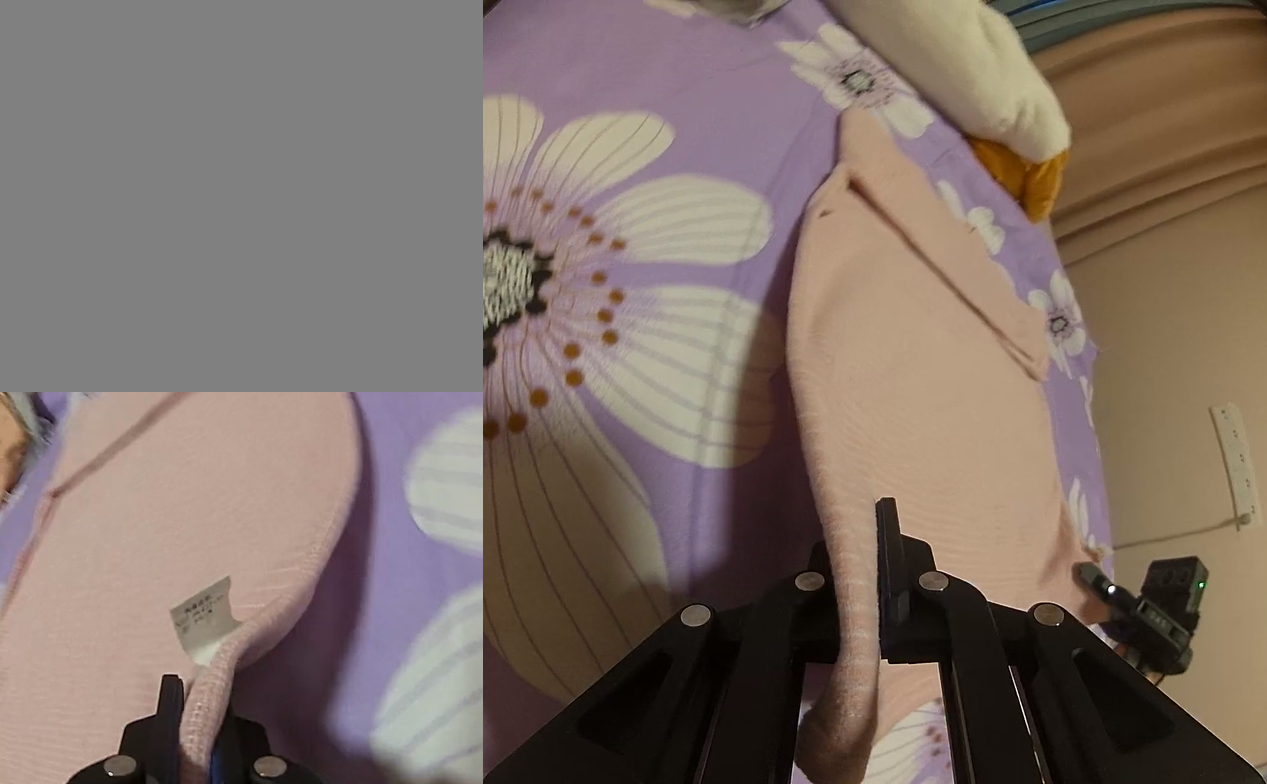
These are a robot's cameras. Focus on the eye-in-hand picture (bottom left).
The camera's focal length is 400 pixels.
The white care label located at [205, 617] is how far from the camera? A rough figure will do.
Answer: about 17 centimetres
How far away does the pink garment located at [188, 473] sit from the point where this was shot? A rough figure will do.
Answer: about 24 centimetres
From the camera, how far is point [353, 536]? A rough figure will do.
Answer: about 15 centimetres
